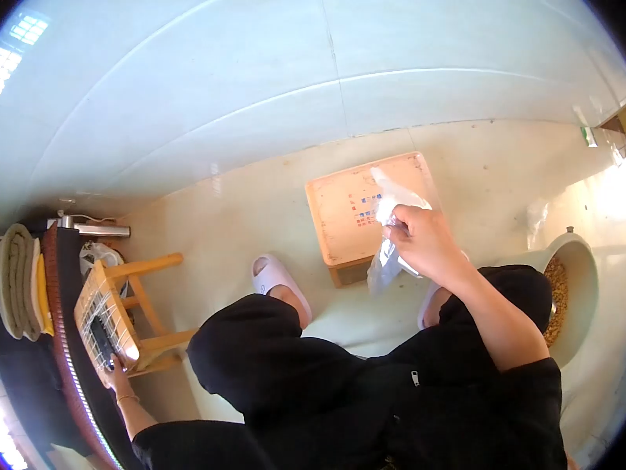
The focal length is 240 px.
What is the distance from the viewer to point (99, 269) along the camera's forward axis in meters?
0.455

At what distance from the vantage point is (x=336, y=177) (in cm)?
62.7

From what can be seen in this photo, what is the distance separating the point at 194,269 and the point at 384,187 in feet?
2.491

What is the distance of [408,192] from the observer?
372 millimetres

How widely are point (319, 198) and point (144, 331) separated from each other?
3.209 feet

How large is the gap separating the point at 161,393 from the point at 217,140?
3.530ft

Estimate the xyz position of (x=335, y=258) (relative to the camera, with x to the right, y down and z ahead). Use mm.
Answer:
(56, 59, 604)

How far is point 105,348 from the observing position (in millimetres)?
435

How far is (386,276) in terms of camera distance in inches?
13.88

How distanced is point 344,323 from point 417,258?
486 millimetres

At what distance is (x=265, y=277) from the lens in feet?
2.316

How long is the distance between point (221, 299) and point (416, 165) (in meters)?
0.755

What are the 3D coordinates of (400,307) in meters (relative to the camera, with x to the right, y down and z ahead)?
(0.273, 0.221, 0.691)

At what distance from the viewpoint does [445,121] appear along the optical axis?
679 mm

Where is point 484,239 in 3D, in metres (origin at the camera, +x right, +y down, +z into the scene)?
(0.540, 0.011, 0.619)

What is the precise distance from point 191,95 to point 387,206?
1.870ft

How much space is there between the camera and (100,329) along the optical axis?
440 millimetres

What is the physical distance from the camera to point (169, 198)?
87.3cm
